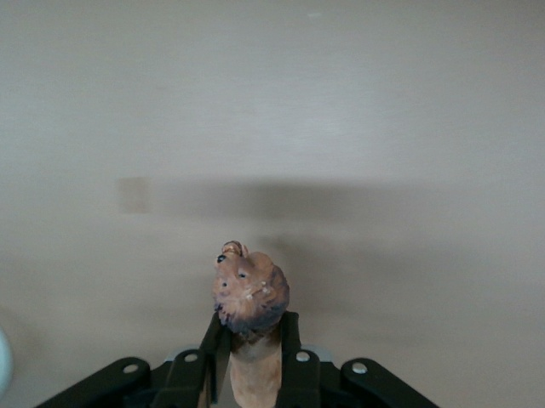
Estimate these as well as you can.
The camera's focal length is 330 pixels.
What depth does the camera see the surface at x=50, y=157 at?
26.7 cm
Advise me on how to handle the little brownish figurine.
Hold it gently but securely around its paler lower part, and set it down slowly so it doesn't chip or tip over.
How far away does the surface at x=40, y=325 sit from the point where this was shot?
29.1 cm
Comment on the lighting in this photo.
The lighting is dim and soft, with blurry shadows on the pale surface.
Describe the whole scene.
A black two-fingered gripper reaches in from the bottom of the view, with a small, lumpy brownish figurine between its fingers. Behind it is a plain, pale surface with soft shadows and a faint tan square mark. A pale rounded object is just visible at the left edge.
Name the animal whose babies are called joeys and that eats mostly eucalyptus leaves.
That animal is the koala.
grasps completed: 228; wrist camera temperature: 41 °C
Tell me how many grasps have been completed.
228 grasps
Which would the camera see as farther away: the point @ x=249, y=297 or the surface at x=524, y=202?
the surface at x=524, y=202
